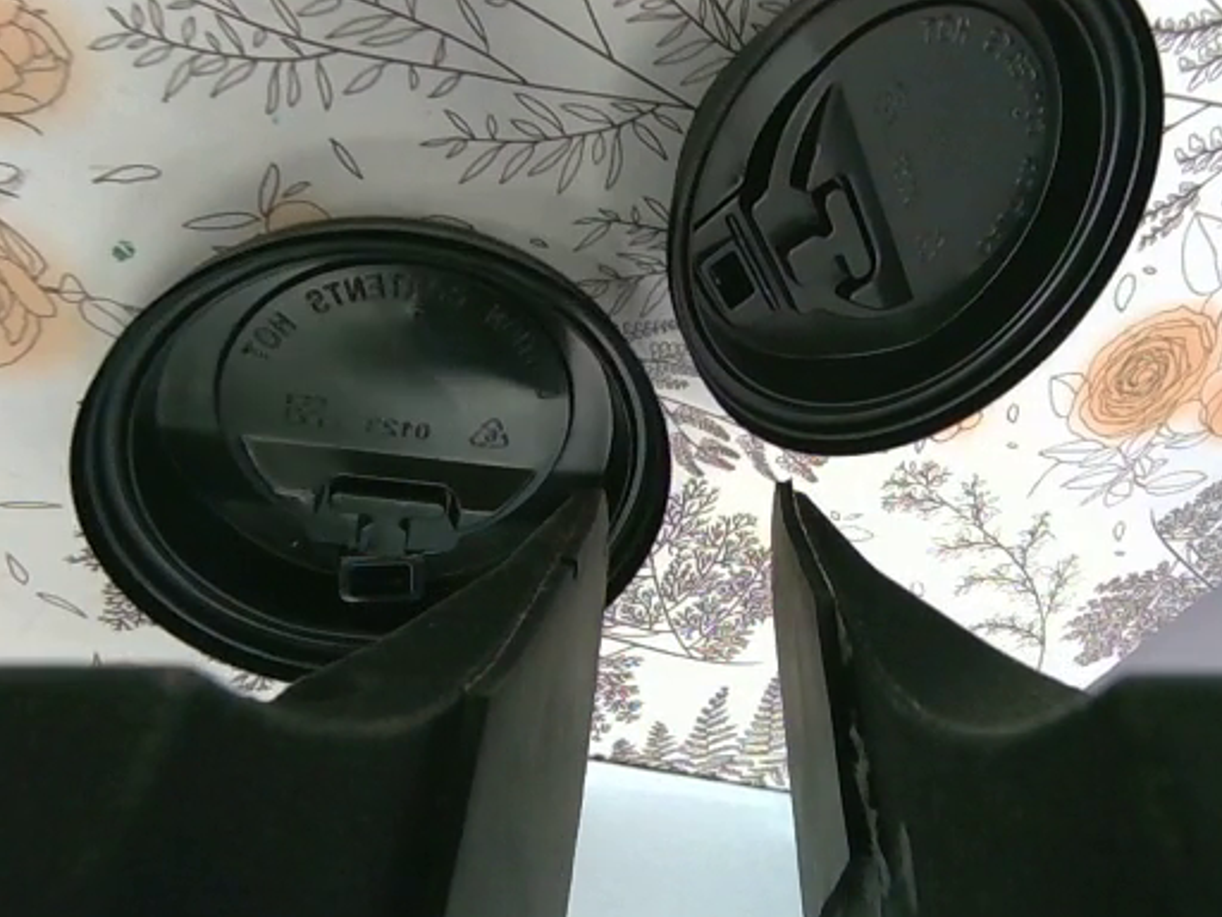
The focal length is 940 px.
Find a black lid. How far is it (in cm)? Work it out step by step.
Pixel: (917, 170)
Edge pixels: (689, 338), (1150, 31)
Apparent span = √((1150 − 689)² + (338 − 31)²) = 554 px
True span ≈ 9.2 cm
Distance = focal length × true span / apparent span = 940 × 9.2 / 554 = 15.6 cm
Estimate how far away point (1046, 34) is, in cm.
15.7
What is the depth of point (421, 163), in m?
0.146
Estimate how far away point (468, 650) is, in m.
0.084
